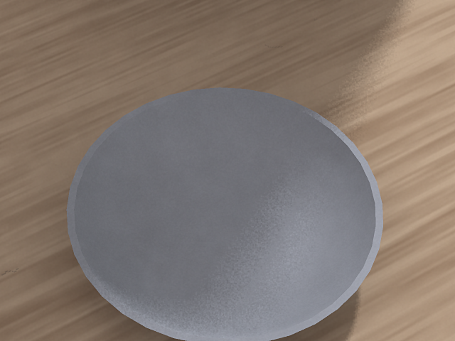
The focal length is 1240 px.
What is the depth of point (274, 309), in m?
0.492
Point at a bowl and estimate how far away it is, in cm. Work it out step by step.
Pixel: (225, 216)
Endpoints: (67, 214), (382, 214)
Span in pixels = 382 - 67 = 315 px
Actual span ≈ 12.7 cm
Distance from the camera = focal length · actual span / span in pixels = 1240 · 12.7 / 315 = 50.0 cm
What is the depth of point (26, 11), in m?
0.598
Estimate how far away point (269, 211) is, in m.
0.525
